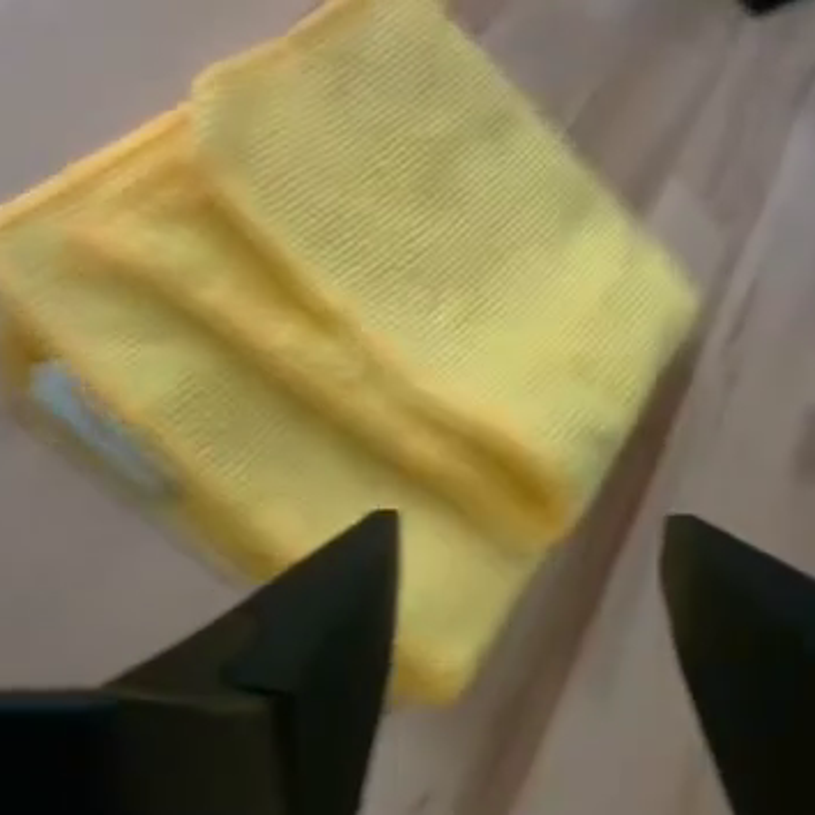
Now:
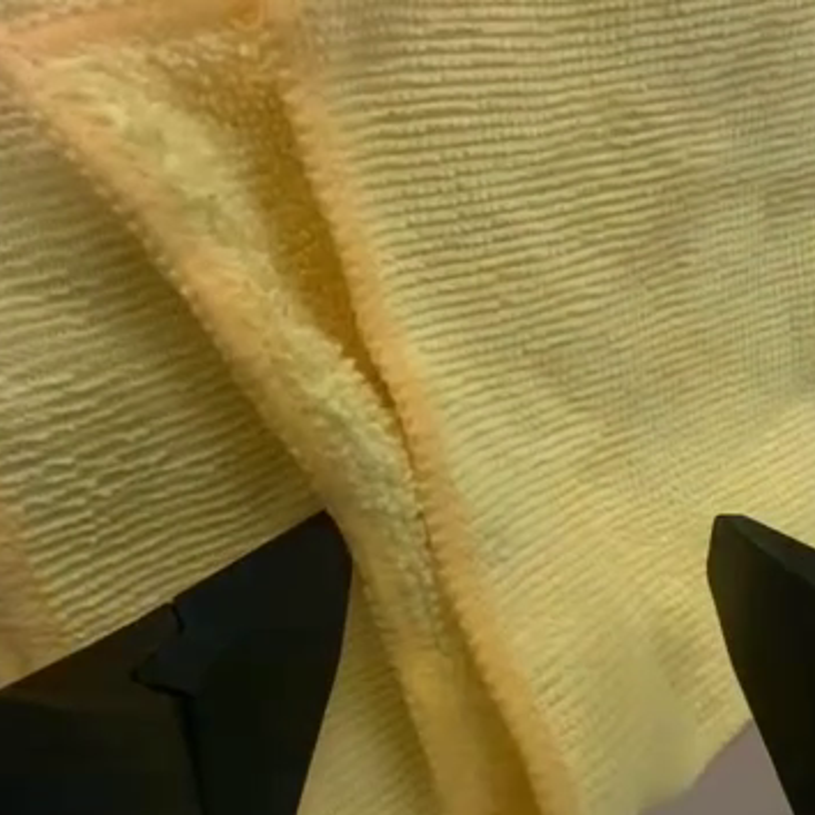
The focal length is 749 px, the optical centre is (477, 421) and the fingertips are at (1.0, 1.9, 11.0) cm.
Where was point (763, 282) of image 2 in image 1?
[510, 177]
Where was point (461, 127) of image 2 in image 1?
[298, 175]
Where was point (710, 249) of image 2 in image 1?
[469, 174]
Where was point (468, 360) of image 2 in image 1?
[365, 288]
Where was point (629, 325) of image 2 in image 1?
[446, 233]
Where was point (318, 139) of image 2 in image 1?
[236, 211]
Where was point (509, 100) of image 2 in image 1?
[314, 151]
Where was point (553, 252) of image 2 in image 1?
[381, 213]
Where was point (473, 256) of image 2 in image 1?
[340, 234]
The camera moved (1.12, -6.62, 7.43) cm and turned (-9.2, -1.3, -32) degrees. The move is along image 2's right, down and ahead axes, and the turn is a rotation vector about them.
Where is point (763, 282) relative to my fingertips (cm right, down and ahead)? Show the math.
Match in image 1: (510, 177)
Lens distortion: small
Without the rotation = (510, 177) rotated by (9.2, 1.3, 32) degrees = (696, 106)
Parallax in y = 106 - 282 = -176 px
Pixels from centre = 106 - 421 = -315 px
Depth = (focal length * move down - pixels from centre * move ahead) / parallax = (749 * (-6.62) - (-315) * 7.43) / (-176) = (-4958.38 - (-2340.45)) / (-176) = -2617.93 / (-176) = 14.9 cm
Right of the camera = (x - centre x) * depth / focal length = (763 - 477) * 14.9 / 749 = 5.7 cm
Down from the camera = (y - centre y) * depth / focal length = (282 - 421) * 14.9 / 749 = -2.8 cm
From the fingertips = (right, down, depth) - fingertips = (5.7, -2.8, 14.9) - (1.0, 1.9, 11.0) = (4.7, -4.7, 3.9) cm
Would closing now pinch that exact spot? no
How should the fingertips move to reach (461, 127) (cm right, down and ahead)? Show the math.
Match in image 1: (298, 175)
Lens distortion: small
Without the rotation = (298, 175) rotated by (9.2, 1.3, 32) degrees = (505, -19)
Parallax in y = -19 - 127 = -146 px
Pixels from centre = -19 - 421 = -440 px
Depth = (focal length * move down - pixels from centre * move ahead) / parallax = (749 * (-6.62) - (-440) * 7.43) / (-146) = (-4958.38 - (-3269.2)) / (-146) = -1689.18 / (-146) = 11.6 cm
Right of the camera = (x - centre x) * depth / focal length = (461 - 477) * 11.6 / 749 = -0.2 cm
Down from the camera = (y - centre y) * depth / focal length = (127 - 421) * 11.6 / 749 = -4.6 cm
From the fingertips = (right, down, depth) - fingertips = (-0.2, -4.6, 11.6) - (1.0, 1.9, 11.0) = (-1.2, -6.5, 0.6) cm
Would closing now pinch that exact spot? no
